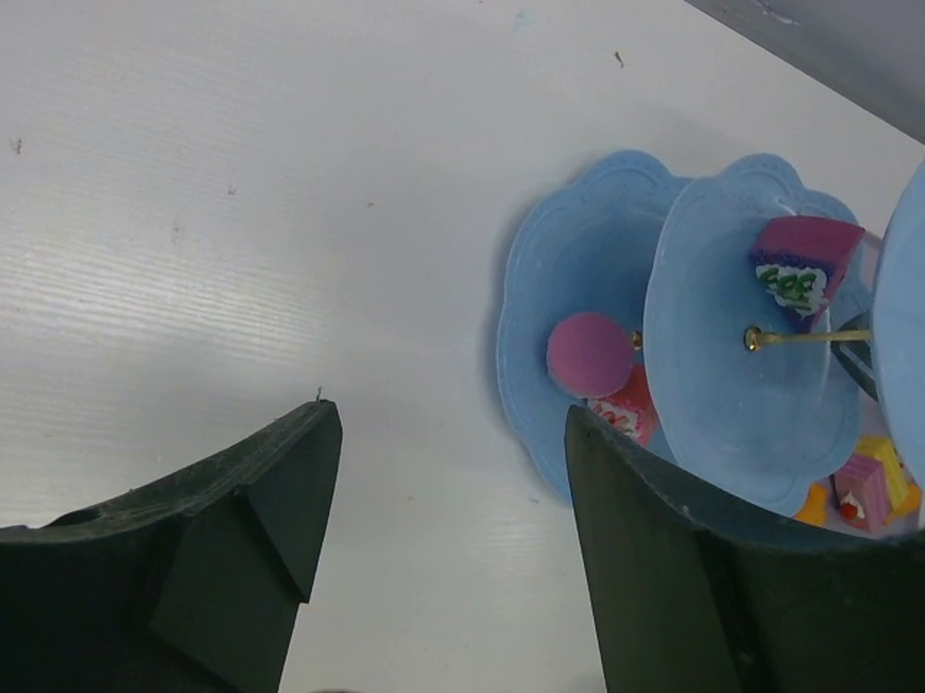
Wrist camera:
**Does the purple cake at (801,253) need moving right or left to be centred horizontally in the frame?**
left

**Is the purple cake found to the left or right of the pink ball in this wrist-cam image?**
right

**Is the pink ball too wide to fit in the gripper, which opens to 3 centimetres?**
yes

